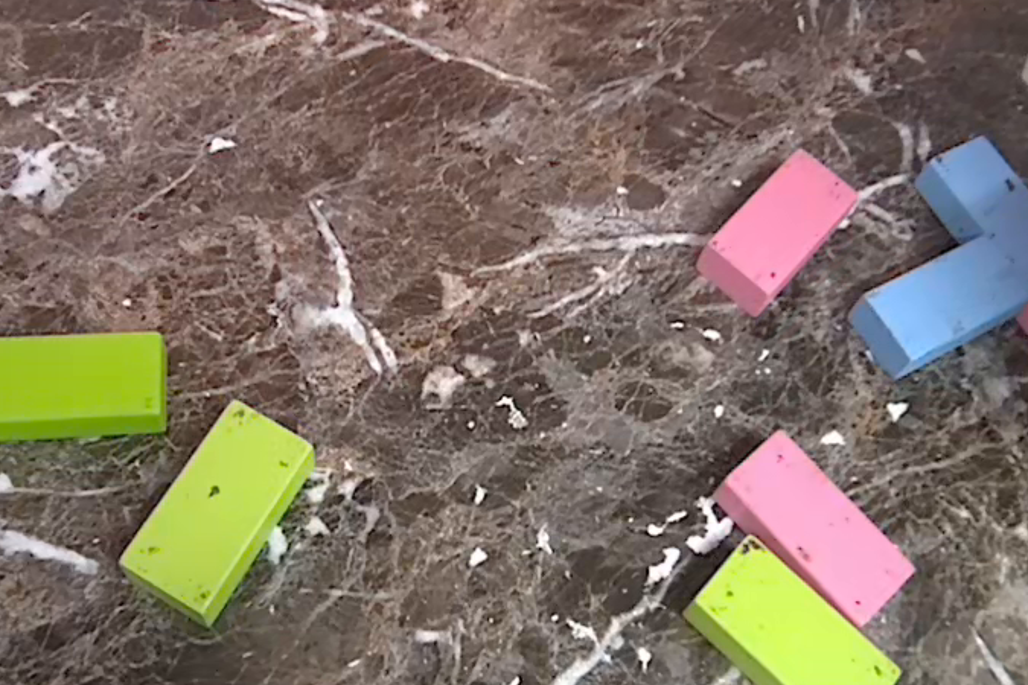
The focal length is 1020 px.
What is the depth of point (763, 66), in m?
0.423
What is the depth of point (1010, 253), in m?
0.381
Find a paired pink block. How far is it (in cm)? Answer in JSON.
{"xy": [791, 507], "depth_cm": 33.2}
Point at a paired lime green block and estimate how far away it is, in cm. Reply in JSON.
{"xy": [60, 387], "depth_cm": 32.1}
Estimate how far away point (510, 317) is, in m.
0.365
